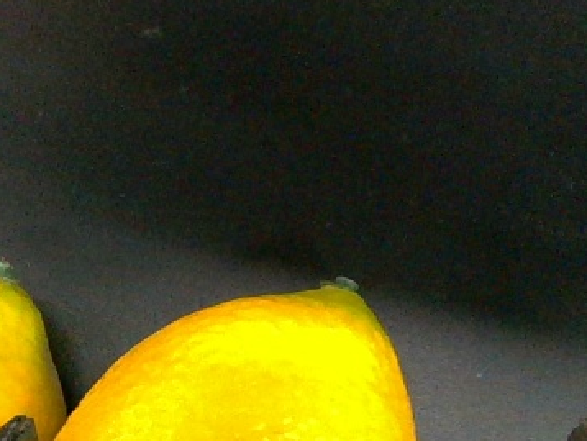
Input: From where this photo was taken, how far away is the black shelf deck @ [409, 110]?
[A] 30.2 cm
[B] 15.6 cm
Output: B
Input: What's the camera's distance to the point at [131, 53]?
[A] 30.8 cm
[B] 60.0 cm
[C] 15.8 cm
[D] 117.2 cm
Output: C
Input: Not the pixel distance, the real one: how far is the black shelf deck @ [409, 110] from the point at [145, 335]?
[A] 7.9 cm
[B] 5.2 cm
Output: A
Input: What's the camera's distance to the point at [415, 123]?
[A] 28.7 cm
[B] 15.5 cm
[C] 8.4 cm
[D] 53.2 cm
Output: B
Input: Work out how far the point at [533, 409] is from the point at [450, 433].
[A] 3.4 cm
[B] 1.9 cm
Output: B
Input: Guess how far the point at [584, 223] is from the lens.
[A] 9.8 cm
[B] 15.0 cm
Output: B
